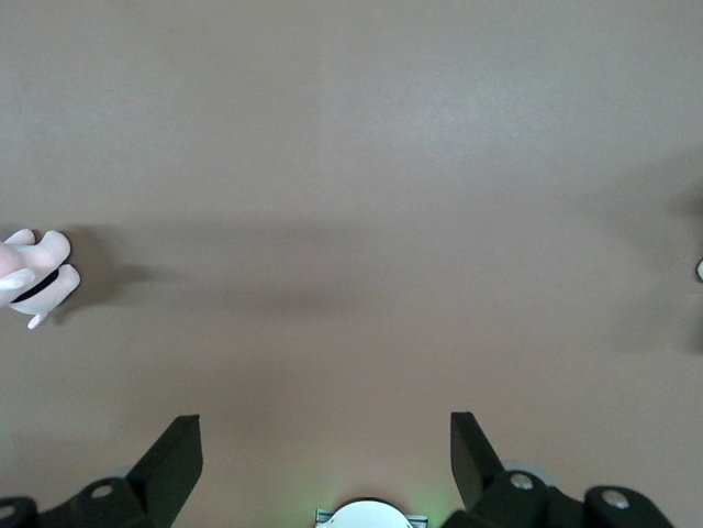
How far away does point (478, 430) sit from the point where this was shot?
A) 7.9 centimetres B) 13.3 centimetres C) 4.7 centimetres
B
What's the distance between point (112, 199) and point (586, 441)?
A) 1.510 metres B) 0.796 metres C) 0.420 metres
B
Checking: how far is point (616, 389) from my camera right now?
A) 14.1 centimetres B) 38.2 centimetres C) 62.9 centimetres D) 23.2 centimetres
C
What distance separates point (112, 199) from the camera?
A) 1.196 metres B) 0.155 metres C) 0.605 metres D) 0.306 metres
C
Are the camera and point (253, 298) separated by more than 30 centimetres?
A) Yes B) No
A
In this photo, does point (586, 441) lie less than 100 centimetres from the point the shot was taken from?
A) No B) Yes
B
